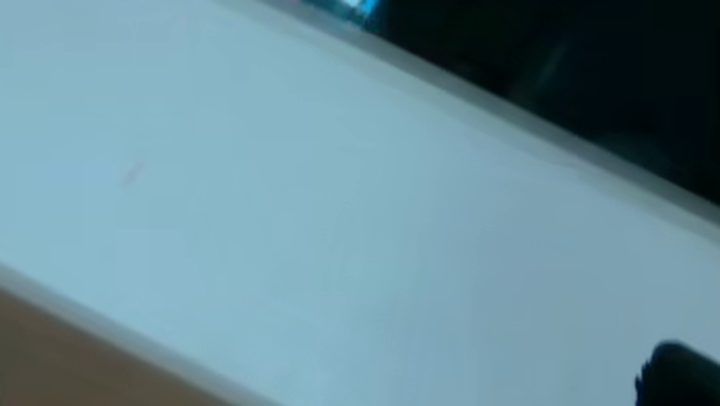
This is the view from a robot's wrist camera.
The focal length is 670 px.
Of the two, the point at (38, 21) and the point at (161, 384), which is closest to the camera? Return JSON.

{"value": "point at (38, 21)"}

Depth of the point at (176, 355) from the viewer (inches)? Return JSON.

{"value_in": 26.1}

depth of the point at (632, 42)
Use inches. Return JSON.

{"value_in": 26.4}

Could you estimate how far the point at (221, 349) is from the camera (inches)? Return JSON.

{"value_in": 25.7}

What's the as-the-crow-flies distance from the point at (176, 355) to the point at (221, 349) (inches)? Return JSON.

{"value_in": 1.9}

